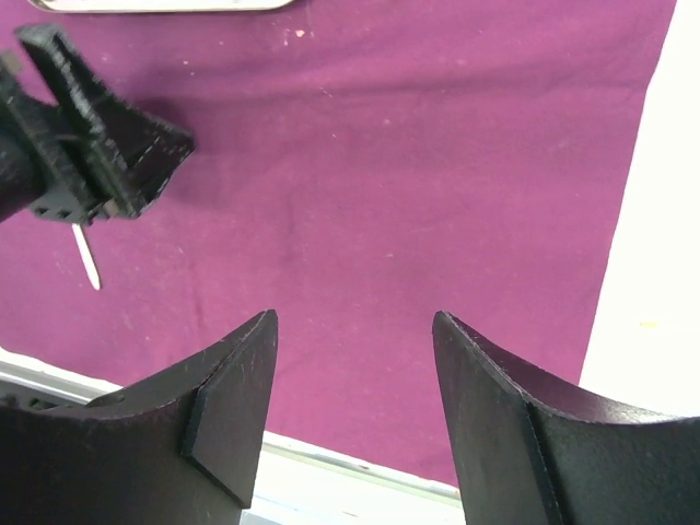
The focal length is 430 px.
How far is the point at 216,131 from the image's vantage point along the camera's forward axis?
0.303 m

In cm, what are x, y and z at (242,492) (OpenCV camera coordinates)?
(-2.9, 5.5, 10.5)

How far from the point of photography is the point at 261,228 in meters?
0.318

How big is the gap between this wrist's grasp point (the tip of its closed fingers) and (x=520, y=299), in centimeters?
15.8

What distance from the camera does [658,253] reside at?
0.234 metres

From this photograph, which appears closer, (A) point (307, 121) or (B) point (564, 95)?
(B) point (564, 95)

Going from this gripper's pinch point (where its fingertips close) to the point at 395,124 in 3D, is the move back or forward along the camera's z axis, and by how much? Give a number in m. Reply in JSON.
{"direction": "forward", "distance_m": 0.109}

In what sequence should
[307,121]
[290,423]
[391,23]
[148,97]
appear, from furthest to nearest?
[290,423] → [148,97] → [307,121] → [391,23]

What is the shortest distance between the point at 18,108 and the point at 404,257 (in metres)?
0.217

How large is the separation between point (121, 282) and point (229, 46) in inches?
9.38

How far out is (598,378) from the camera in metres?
0.271

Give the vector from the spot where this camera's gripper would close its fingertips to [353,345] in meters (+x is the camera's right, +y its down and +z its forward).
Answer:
(-0.002, 0.040, 0.178)

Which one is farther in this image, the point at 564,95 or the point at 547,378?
the point at 564,95

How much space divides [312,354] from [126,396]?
0.893 feet

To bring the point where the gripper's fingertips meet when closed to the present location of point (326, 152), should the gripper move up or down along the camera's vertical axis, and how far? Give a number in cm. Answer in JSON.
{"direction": "up", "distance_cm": 9.4}

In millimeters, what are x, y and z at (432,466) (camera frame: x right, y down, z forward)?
(59, 158, 343)

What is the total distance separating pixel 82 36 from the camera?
31.4 centimetres

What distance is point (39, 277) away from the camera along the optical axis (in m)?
0.438

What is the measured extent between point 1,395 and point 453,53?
2.031ft

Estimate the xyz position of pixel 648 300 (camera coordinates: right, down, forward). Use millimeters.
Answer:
(166, 18, 245)

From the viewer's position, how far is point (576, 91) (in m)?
0.220

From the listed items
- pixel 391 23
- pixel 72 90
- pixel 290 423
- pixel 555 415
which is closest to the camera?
pixel 555 415

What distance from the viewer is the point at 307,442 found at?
384 mm

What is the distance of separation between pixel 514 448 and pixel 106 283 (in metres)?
0.424

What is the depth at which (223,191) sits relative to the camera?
319 mm
